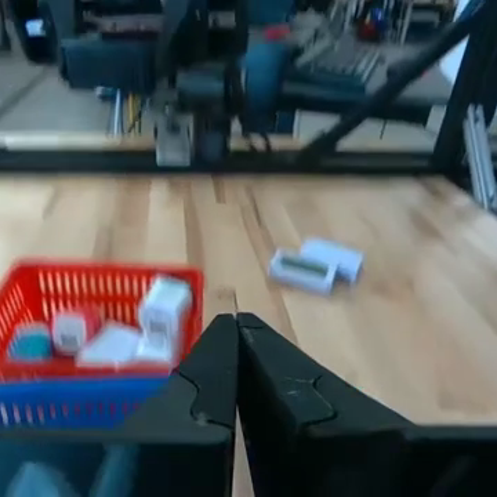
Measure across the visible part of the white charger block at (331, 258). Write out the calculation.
True size ≈ 6.2 cm
Edge pixels: (301, 247), (360, 269)
Size in the image = √((360 - 301)² + (269 - 247)²) = 63 px
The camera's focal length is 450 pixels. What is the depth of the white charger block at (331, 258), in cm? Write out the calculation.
Distance = focal length × true size / size in the image = 450 × 6.2 / 63 = 44.3 cm
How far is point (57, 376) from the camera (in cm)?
27.2
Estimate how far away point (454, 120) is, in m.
0.642
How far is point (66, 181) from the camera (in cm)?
63.1
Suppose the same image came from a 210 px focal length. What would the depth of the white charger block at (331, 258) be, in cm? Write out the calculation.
Distance = focal length × true size / size in the image = 210 × 6.2 / 63 = 20.7 cm
